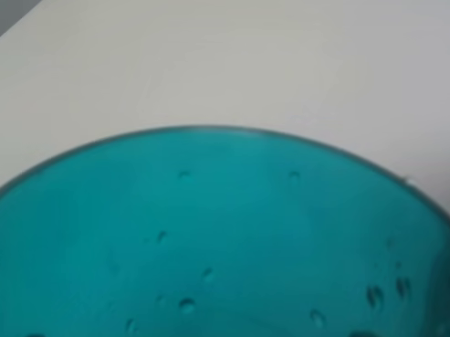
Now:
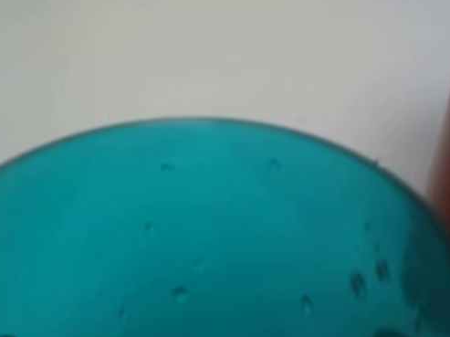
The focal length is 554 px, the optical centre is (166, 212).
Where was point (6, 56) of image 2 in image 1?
[32, 94]
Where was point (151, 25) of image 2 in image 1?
[172, 63]
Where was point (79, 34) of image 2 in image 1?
[102, 72]
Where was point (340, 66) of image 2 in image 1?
[357, 116]
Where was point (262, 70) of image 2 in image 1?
[281, 119]
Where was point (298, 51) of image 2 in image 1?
[316, 98]
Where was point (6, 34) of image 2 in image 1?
[31, 69]
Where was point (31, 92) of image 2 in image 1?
[56, 136]
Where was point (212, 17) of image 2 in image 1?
[232, 57]
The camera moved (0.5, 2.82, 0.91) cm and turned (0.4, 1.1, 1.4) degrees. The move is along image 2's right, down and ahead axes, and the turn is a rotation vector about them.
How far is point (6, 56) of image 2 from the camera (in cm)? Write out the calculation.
Same point in image 1: (32, 94)
Lens distortion: small
Corrected for the turn = (32, 94) rotated by (-0.4, -1.1, -1.4) degrees = (18, 101)
Shift in y = 101 - 56 = 45 px
Pixels from centre = 101 - 212 = -111 px
Depth = (focal length * move down - pixels from centre * move ahead) / shift = (554 * 2.82 - (-111) * 0.91) / 45 = (1562.28 - (-101.01)) / 45 = 1663.29 / 45 = 37.0 cm
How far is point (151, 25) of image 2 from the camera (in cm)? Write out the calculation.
Same point in image 1: (172, 63)
Lens distortion: small
Corrected for the turn = (172, 63) rotated by (-0.4, -1.1, -1.4) degrees = (158, 67)
Shift in y = 67 - 25 = 42 px
Pixels from centre = 67 - 212 = -145 px
Depth = (focal length * move down - pixels from centre * move ahead) / shift = (554 * 2.82 - (-145) * 0.91) / 42 = (1562.28 - (-131.95)) / 42 = 1694.23 / 42 = 40.3 cm
